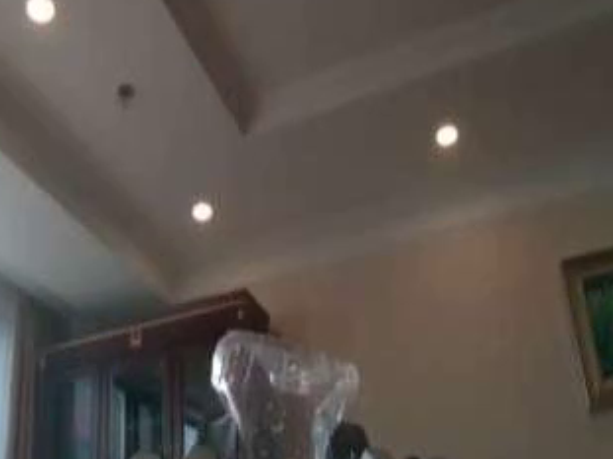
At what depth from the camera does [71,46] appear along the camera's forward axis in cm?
273.8

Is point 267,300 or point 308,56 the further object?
point 267,300

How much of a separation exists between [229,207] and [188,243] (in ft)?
1.535

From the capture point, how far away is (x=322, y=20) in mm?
2969

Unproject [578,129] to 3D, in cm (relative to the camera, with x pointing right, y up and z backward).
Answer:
(138.9, 39.1, -345.0)

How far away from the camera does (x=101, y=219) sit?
3612mm

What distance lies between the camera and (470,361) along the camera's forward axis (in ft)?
11.797

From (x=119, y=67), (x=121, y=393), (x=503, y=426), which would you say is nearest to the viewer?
(x=119, y=67)

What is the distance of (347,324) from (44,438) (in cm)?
207.6

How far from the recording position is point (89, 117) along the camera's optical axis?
3.104m

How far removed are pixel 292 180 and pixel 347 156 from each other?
1.139 ft

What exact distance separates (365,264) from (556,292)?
1068 millimetres

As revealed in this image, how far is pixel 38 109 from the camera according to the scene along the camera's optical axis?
3042 mm

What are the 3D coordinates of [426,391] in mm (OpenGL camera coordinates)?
(649, -670, -3622)

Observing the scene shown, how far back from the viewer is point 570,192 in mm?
3702

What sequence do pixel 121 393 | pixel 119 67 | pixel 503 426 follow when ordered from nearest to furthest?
pixel 119 67, pixel 503 426, pixel 121 393

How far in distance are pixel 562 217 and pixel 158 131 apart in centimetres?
223.0

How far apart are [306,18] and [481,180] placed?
1388mm

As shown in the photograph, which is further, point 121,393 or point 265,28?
point 121,393

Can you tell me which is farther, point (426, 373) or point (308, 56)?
point (426, 373)

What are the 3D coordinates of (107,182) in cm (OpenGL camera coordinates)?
(-114.5, 20.5, -355.7)

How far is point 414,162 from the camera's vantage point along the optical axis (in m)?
3.592

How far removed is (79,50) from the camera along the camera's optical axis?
275.6cm
